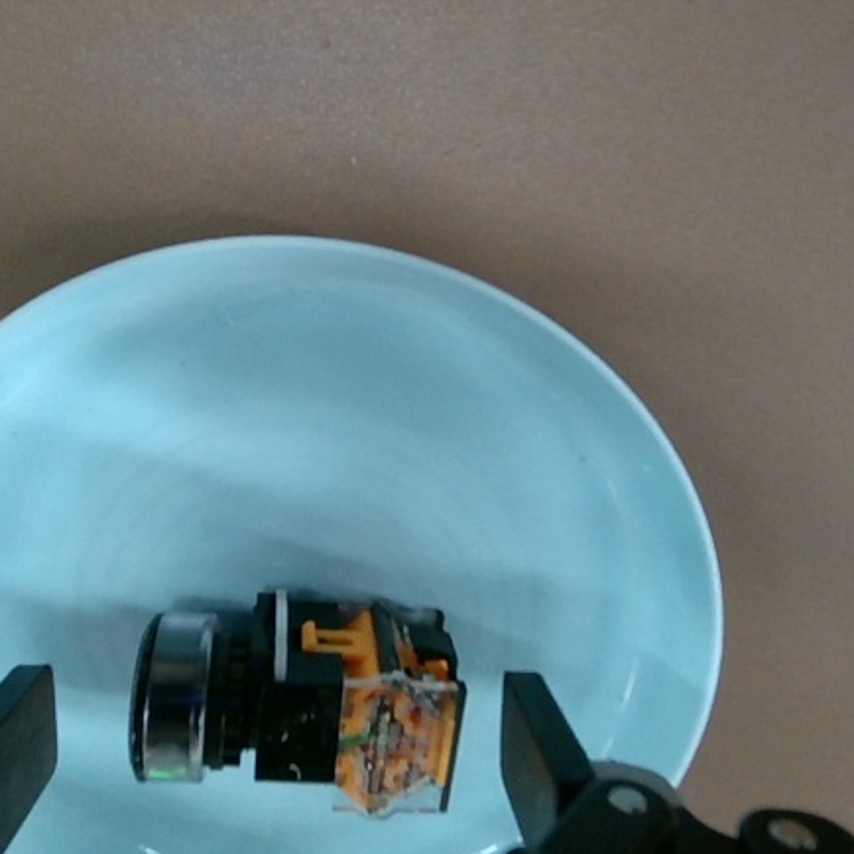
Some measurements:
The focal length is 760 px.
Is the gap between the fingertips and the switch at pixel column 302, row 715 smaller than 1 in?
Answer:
yes
